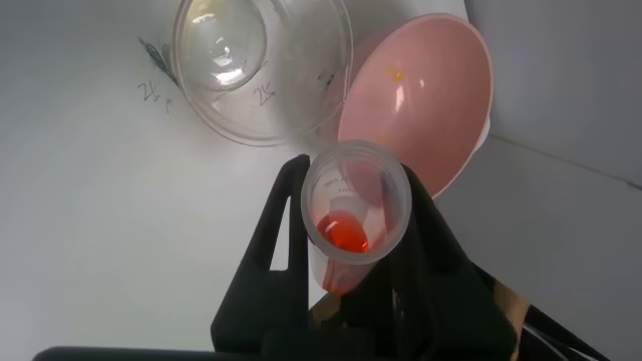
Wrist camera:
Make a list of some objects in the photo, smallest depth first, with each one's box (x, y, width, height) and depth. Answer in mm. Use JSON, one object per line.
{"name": "clear glass bowl", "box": [172, 0, 181, 146], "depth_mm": 242}
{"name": "pink bowl", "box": [338, 14, 155, 183], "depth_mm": 298}

